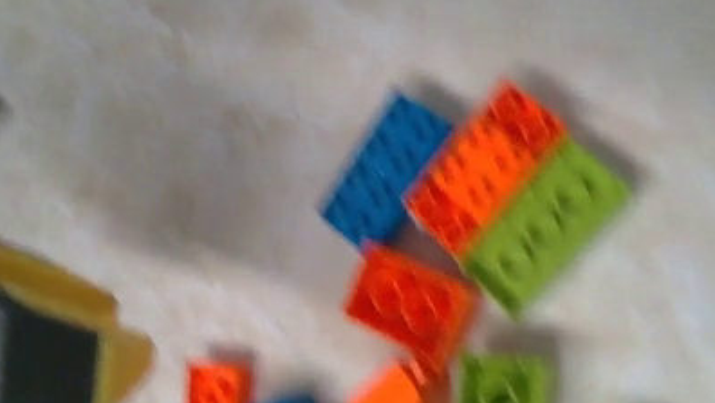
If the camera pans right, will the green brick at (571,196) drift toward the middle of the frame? Yes
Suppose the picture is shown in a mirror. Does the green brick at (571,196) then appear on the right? No
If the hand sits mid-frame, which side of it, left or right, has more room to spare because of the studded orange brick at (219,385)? Right
